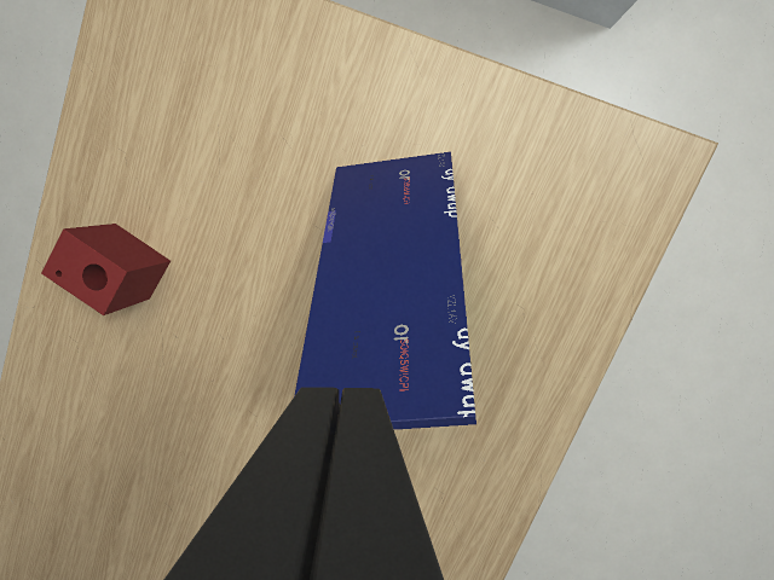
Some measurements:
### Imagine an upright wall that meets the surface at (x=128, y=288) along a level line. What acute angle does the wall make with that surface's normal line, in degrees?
90

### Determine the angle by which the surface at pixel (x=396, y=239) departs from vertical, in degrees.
34

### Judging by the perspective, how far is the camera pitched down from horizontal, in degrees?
77

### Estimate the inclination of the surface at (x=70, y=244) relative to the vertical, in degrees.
89

